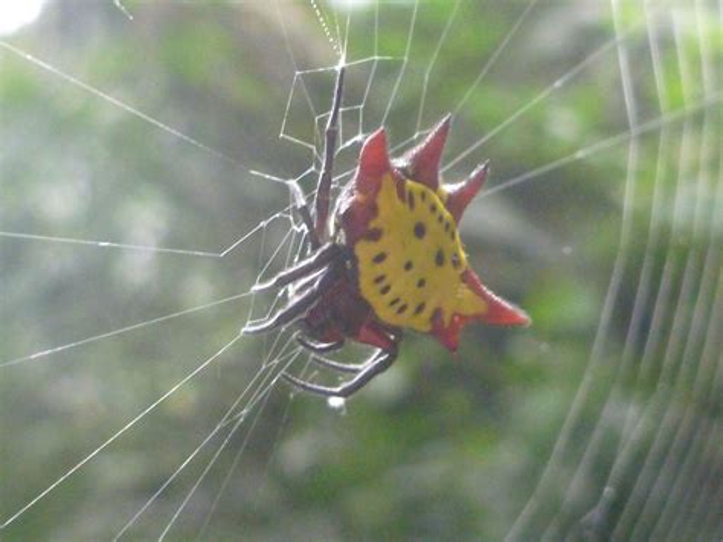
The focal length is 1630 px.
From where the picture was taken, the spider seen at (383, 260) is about 0.08 m away.
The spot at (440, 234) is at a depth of 0.08 m.
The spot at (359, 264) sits 0.08 m from the camera.
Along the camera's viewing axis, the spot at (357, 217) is 0.08 m out.
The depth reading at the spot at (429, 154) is 0.08 m.
